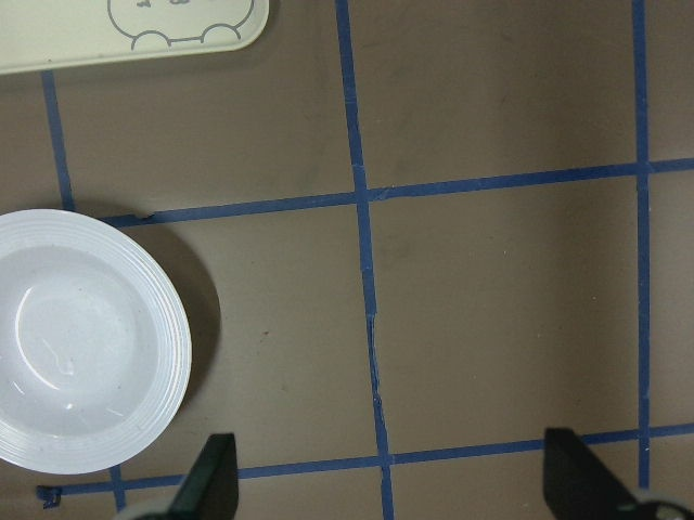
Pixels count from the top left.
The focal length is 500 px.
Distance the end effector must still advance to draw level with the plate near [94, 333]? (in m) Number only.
0.271
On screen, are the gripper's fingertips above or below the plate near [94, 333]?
below
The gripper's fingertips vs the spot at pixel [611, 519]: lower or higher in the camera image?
higher
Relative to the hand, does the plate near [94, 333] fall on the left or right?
left
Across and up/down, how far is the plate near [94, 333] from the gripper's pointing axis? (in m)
left 0.232 and down 0.030
